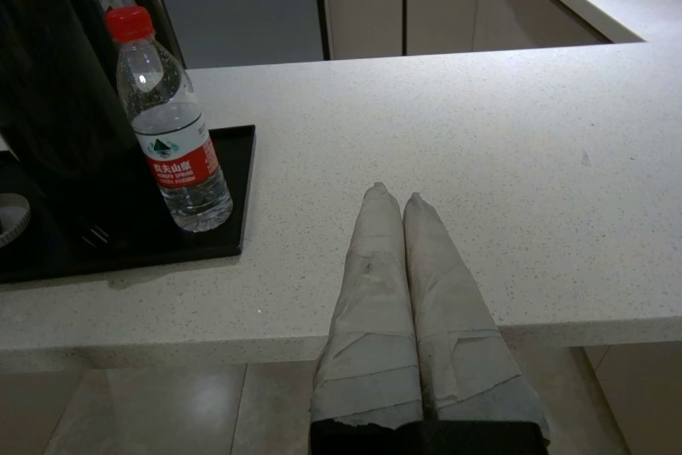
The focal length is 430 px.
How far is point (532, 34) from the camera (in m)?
1.33
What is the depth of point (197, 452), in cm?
104.0
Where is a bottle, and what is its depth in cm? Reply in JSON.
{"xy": [163, 108], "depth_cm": 35.8}
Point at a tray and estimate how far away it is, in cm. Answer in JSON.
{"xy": [44, 255], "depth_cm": 43.2}
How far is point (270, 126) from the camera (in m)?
0.60
